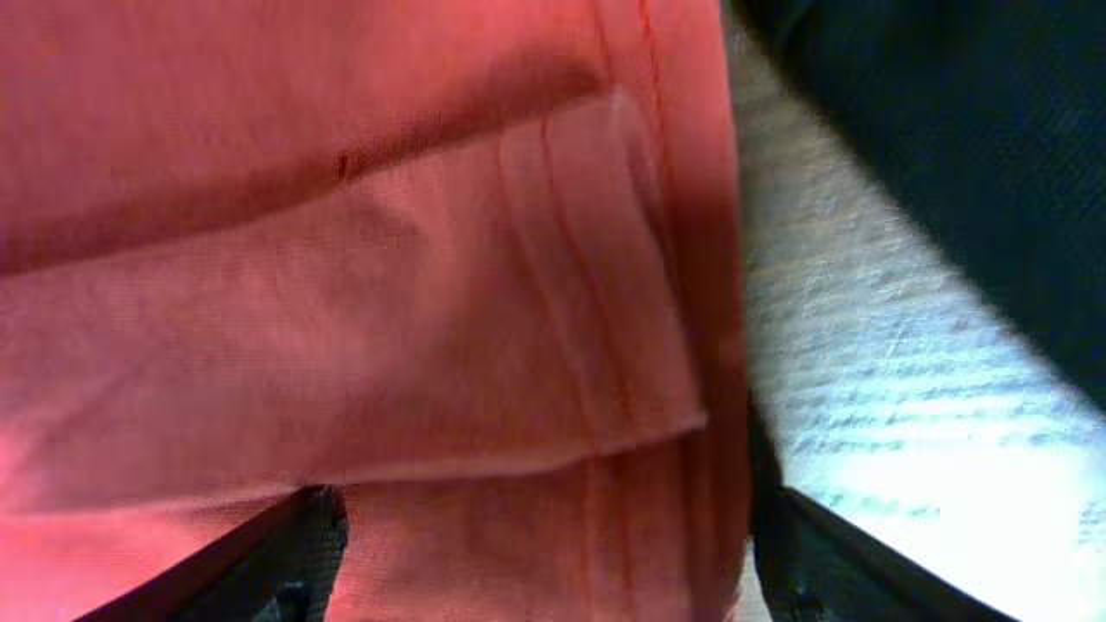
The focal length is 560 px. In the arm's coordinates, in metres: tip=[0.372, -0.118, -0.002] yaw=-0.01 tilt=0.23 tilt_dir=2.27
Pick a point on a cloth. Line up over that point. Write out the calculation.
Cloth: at (370, 284)
Spot straight below the gripper: (550, 500)
Gap right in the image ≈ -0.029 m
Gap up in the image ≈ 0.038 m
Image right, in the arm's axes = (cos(yaw), sin(yaw)) = (cos(-0.01), sin(-0.01)) = (1.000, -0.010)
Image up, in the arm's axes = (-sin(yaw), cos(yaw)) = (0.010, 1.000)
Move = gap right × image right + gap up × image up = -0.029 × (1.000, -0.010) + 0.038 × (0.010, 1.000) = (-0.029, 0.038) m
Target = tip + move = (0.372, -0.118) + (-0.029, 0.038) = (0.343, -0.080) m
Length of the move = √((-0.029)² + 0.038²) = 0.048 m
Already lined up (within 0.02 m)? 0.048 ≥ 0.02, so no
